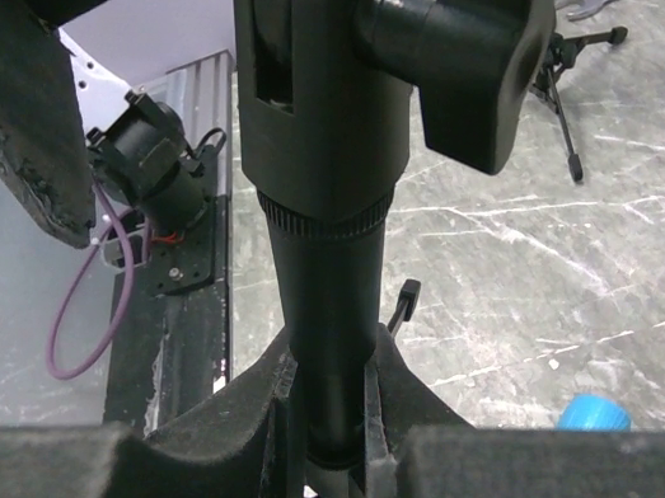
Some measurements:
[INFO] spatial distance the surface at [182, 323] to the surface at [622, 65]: 50 cm
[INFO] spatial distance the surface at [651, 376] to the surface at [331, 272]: 36 cm
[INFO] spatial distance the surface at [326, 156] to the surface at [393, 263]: 42 cm
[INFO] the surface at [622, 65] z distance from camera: 54 cm
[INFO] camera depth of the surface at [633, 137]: 48 cm
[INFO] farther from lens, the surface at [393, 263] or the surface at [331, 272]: the surface at [393, 263]
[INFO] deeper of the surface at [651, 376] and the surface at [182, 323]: the surface at [182, 323]
